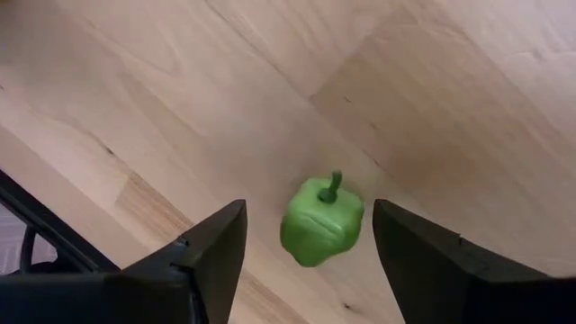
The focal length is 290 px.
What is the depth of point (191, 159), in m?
0.145
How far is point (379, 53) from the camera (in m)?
0.095
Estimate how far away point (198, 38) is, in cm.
11.7
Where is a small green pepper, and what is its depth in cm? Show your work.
Position in the image: (323, 221)
Edge pixels: (283, 248), (355, 194)
Span in the image = sqrt((355 - 283)^2 + (248 - 194)^2) = 90 px
Physical span ≈ 3.4 cm
Distance = focal length * physical span / span in the image = 290 * 3.4 / 90 = 11.0 cm
